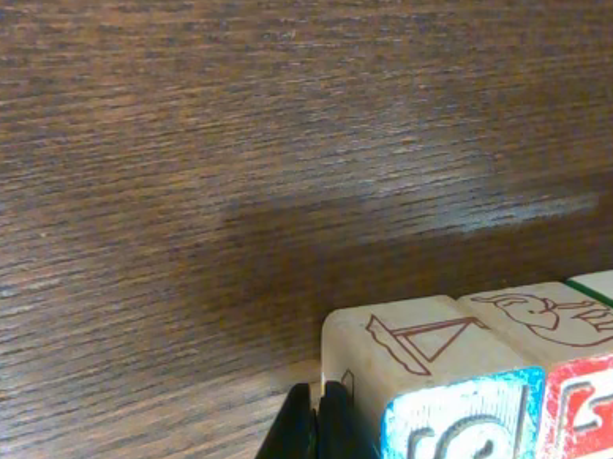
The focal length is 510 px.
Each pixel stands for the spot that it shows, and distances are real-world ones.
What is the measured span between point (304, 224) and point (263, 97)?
0.99 inches

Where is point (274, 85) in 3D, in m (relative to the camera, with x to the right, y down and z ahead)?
(-0.006, -0.025, 0.090)

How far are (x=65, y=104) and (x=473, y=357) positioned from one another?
3.13 inches

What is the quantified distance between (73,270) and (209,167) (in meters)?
0.029

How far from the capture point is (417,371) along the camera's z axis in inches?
3.34

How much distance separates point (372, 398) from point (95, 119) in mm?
64

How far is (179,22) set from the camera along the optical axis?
8.4 cm

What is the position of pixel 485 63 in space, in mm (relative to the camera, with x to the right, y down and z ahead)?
(36, -33, 101)

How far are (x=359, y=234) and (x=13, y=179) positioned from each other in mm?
62

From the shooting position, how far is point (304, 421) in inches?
3.00

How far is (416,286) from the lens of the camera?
0.110 meters

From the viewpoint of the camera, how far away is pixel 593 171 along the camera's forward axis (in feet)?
0.378

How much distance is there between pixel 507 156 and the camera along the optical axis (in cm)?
10.8

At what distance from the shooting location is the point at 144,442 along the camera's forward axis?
0.336 ft

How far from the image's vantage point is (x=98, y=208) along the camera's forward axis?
0.289ft

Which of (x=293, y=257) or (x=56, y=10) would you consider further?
(x=293, y=257)

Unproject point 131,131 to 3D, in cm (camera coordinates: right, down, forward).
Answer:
(-2.9, -1.6, 8.6)

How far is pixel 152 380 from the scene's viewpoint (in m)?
0.099

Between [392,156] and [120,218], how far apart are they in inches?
2.03

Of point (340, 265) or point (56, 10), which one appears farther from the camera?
point (340, 265)
